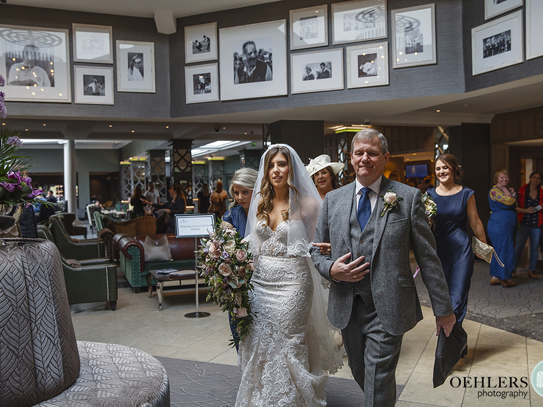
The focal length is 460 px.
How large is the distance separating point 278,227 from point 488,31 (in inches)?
238

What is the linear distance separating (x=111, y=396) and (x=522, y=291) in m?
6.97

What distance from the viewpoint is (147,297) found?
7698 millimetres

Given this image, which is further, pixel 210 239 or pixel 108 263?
pixel 108 263

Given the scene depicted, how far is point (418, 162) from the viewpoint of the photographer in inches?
706

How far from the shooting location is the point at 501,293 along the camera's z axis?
23.3 feet

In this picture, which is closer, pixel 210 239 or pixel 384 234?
pixel 384 234

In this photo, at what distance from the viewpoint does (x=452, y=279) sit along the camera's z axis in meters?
4.18

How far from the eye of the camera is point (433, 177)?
54.6 ft

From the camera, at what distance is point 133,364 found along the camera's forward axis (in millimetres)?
2297

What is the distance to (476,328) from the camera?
17.7 feet

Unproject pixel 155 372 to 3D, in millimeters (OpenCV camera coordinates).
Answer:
(-553, 812, 2217)

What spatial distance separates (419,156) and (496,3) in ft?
34.8

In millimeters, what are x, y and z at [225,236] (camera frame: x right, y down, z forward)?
(-314, 224, 3149)

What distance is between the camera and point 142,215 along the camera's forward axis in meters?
12.1

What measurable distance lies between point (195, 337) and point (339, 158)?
993 centimetres

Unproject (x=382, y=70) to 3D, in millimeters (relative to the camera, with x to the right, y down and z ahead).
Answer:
(1961, -2354, 8145)

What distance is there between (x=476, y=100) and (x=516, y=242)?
309cm

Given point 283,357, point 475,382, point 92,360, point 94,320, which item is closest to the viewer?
point 92,360

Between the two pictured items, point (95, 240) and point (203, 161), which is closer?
point (95, 240)

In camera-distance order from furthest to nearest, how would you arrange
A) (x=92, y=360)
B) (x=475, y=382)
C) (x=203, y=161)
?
(x=203, y=161) → (x=475, y=382) → (x=92, y=360)

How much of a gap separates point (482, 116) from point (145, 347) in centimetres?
1025

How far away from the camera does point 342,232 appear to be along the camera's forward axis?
2.59 m
